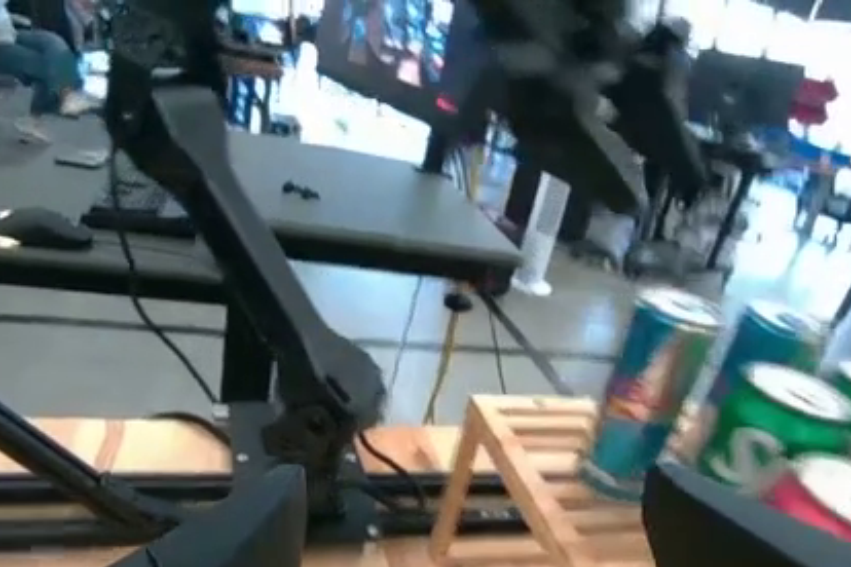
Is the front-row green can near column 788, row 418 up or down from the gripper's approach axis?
Down.
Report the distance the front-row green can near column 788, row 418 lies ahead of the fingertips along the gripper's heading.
19.9 cm.
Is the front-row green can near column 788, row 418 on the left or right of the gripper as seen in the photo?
Right.
